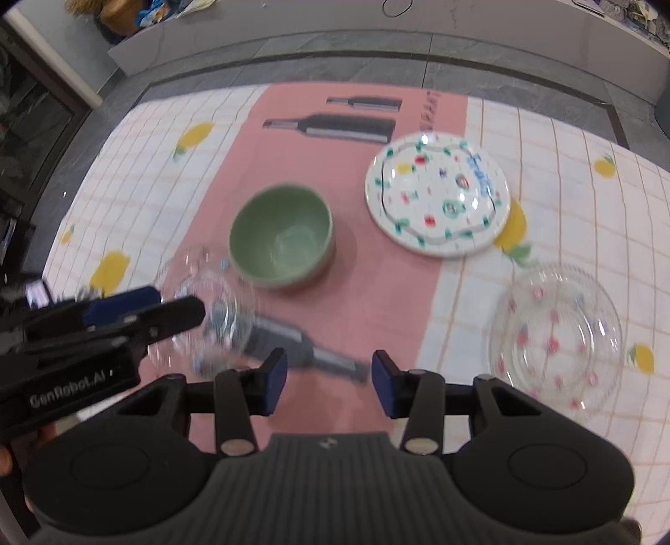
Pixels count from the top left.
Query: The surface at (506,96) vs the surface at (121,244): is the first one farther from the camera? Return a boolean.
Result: true
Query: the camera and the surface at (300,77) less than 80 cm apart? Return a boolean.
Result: false
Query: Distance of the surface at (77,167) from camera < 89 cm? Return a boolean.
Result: false
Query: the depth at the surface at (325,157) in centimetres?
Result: 34.4 cm
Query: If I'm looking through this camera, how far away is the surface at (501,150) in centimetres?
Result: 29.6 cm
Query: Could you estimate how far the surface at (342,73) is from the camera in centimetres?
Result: 97.0 cm
